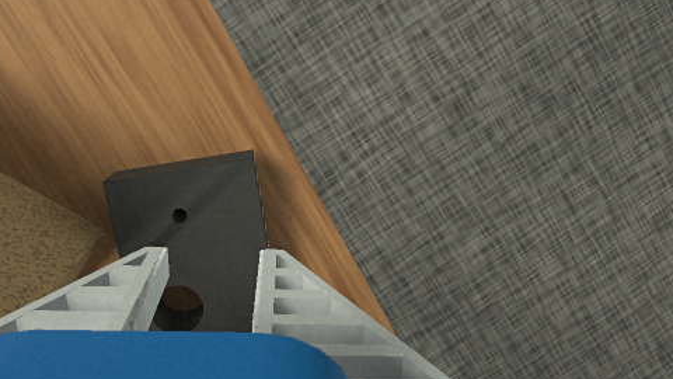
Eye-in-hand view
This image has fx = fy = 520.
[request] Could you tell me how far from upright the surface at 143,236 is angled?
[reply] 90 degrees
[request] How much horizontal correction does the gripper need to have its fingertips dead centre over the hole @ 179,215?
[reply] 2.3 centimeters
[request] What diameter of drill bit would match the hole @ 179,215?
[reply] 0.6 centimeters
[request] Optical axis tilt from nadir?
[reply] 16 degrees
